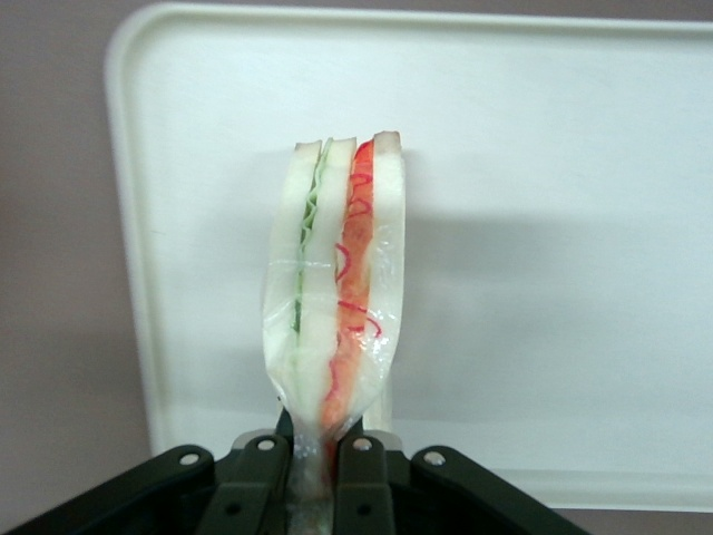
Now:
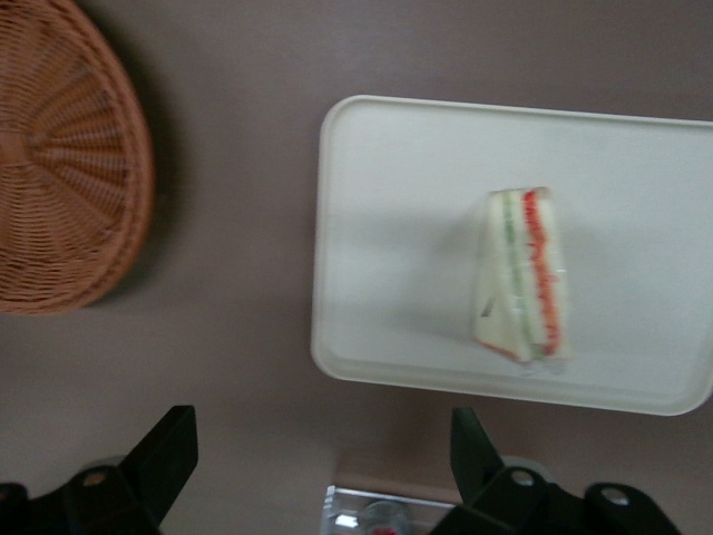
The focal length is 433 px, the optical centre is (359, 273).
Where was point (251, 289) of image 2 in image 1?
[39, 364]
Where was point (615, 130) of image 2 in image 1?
[619, 56]
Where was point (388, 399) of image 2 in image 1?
hidden
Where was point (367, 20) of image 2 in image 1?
out of view
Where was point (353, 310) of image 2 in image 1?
[214, 387]
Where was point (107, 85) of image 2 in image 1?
out of view
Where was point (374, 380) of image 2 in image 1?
hidden
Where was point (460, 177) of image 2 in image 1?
hidden
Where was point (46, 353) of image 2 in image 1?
out of view
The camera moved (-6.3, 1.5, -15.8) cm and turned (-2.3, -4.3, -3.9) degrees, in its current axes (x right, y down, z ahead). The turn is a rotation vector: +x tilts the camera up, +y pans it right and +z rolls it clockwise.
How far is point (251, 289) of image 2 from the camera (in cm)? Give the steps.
Same point in image 1: (39, 364)
Lens distortion: small
With the camera's turn undone = (39, 364) rotated by (2.3, 4.3, 3.9) degrees = (84, 322)
Disparity in x = 84 - 251 = -167 px
Pixels from centre = 84 - 359 = -275 px
Depth = (focal length * move right - pixels from centre * move ahead) / disparity = (433 * (-6.3) - (-275) * (-15.8)) / (-167) = (-2727.9 - 4345) / (-167) = -7072.9 / (-167) = 42.4 cm
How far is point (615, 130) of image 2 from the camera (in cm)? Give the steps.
Same point in image 1: (619, 56)
Lens distortion: small
With the camera's turn undone = (619, 56) rotated by (2.3, 4.3, 3.9) degrees = (688, 43)
Disparity in y = 43 - 130 = -87 px
Pixels from centre = 43 - 273 = -230 px
Depth = (focal length * move down - pixels from centre * move ahead) / disparity = (433 * 1.5 - (-230) * (-15.8)) / (-87) = (649.5 - 3634) / (-87) = -2984.5 / (-87) = 34.3 cm
